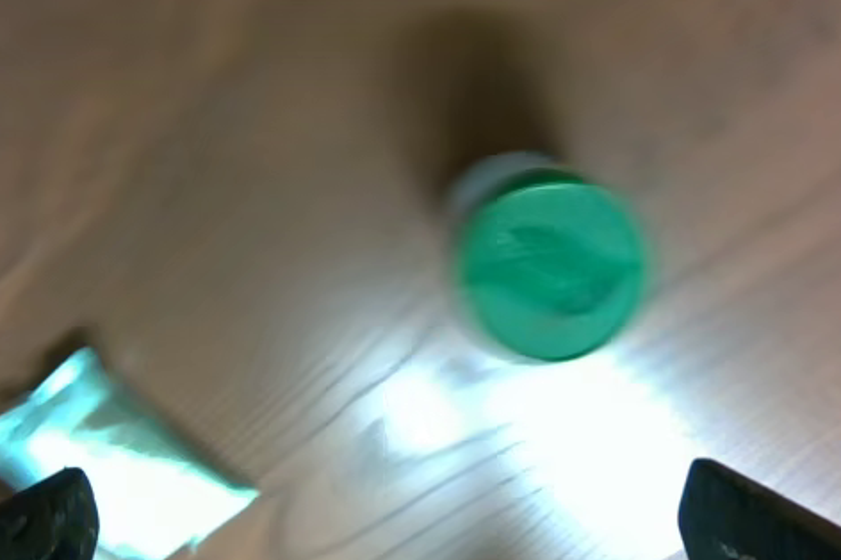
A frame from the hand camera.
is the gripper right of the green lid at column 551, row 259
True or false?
False.

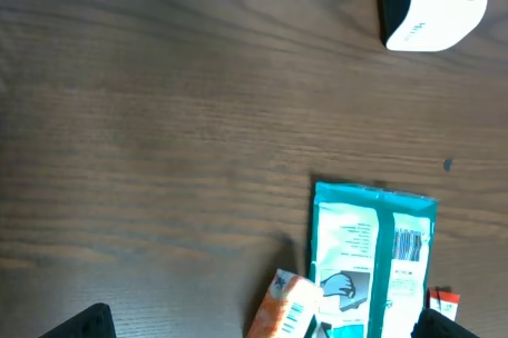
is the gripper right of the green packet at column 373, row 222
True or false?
False.

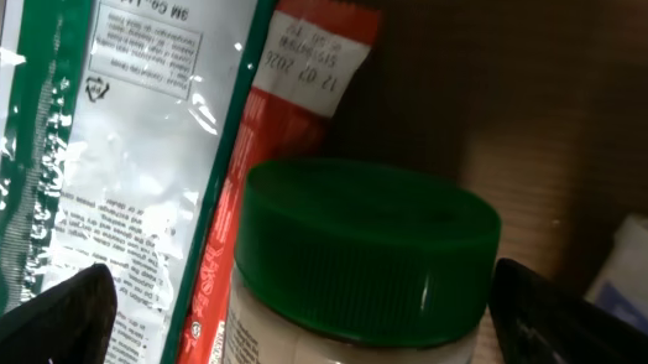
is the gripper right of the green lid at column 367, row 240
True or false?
False.

